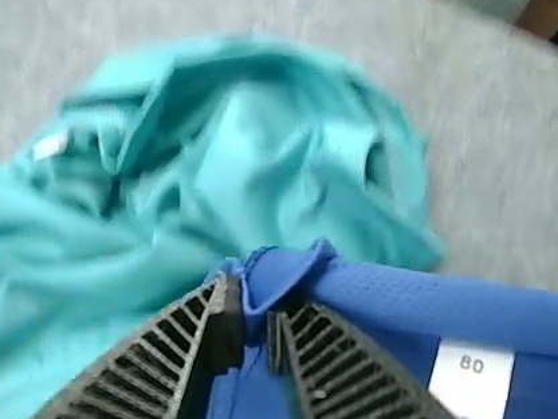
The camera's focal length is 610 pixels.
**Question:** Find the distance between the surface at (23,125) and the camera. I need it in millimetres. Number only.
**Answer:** 305

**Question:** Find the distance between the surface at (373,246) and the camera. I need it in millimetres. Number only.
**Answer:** 252

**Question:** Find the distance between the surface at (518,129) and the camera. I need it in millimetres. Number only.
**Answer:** 328

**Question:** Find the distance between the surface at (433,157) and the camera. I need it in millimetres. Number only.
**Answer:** 316

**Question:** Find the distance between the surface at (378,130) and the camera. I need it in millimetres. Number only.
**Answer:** 280

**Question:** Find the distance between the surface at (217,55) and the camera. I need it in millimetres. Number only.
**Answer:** 274

